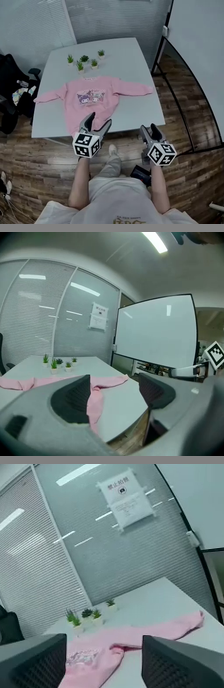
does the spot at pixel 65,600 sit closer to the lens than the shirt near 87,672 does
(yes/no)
No
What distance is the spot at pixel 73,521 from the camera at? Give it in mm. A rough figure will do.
Approx. 1209 millimeters
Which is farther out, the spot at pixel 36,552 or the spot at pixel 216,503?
The spot at pixel 36,552
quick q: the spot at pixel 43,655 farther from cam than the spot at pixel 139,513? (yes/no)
No
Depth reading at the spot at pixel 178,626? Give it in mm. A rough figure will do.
Approx. 424 millimeters
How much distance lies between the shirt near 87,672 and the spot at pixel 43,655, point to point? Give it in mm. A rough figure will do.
Approx. 396 millimeters
